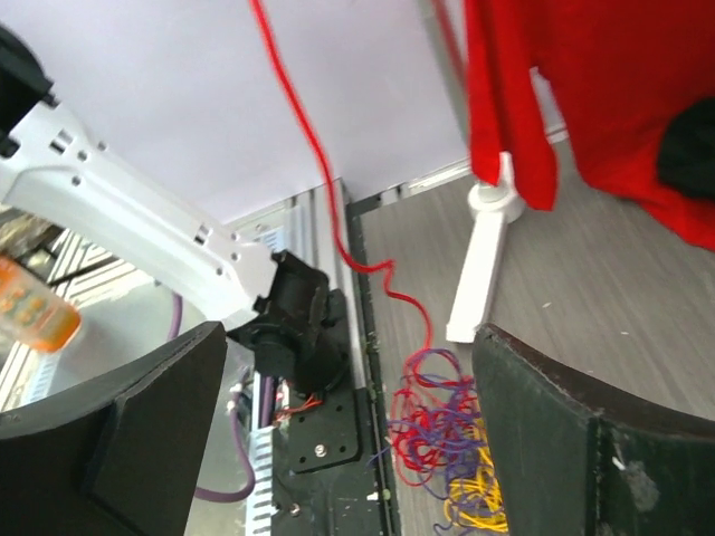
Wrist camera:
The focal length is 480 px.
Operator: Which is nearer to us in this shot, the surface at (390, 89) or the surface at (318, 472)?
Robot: the surface at (318, 472)
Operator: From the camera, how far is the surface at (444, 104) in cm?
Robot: approximately 64 centimetres
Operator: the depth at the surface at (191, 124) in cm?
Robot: approximately 63 centimetres
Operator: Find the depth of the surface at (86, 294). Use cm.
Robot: approximately 79 centimetres
